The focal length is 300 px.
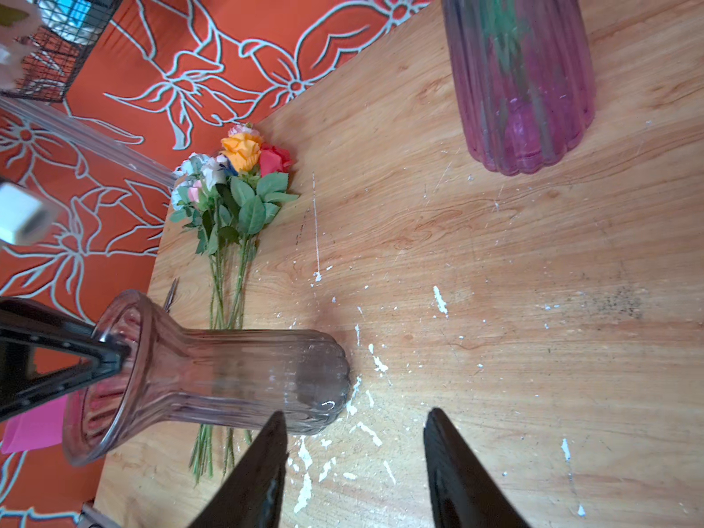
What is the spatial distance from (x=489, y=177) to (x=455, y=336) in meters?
0.156

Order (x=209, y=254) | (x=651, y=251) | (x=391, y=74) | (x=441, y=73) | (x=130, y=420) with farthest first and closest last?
(x=209, y=254)
(x=391, y=74)
(x=441, y=73)
(x=651, y=251)
(x=130, y=420)

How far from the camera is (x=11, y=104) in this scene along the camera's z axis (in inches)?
24.67

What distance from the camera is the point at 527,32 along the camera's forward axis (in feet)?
0.589

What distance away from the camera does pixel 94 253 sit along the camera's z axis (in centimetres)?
70.9

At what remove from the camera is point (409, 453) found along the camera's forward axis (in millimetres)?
275

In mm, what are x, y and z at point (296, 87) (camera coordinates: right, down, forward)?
(-112, -334, 590)

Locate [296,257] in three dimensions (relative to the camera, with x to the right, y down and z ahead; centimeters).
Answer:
(-8.3, -1.0, 44.5)

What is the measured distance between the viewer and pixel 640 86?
242 mm

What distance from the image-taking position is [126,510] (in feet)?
1.724

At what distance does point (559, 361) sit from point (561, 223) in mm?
108

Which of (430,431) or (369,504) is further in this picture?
(369,504)

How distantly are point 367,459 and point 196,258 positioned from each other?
1.706 ft

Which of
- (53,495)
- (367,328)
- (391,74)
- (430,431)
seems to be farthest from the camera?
(53,495)

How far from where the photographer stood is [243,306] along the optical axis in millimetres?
490

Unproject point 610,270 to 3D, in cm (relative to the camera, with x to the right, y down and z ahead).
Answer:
(19.8, 0.4, 22.3)

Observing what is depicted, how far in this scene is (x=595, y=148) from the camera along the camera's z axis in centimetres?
25.0

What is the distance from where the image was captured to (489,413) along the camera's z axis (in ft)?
0.808

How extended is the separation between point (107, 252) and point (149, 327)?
72.3 cm

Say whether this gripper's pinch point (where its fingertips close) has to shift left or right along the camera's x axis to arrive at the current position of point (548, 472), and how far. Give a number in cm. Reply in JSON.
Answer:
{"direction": "right", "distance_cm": 14.1}

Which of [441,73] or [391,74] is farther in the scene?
[391,74]

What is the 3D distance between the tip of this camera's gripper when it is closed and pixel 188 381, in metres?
0.157

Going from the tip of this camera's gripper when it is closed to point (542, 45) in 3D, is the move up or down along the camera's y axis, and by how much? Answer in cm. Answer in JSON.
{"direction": "up", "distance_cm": 18.1}

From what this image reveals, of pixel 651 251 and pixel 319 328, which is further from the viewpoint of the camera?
pixel 319 328

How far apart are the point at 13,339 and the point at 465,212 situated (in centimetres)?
35.4

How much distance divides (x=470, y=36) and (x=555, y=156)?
125 millimetres

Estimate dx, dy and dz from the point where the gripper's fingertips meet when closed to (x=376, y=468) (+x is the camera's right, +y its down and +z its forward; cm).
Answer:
(2.3, 13.7, 19.4)
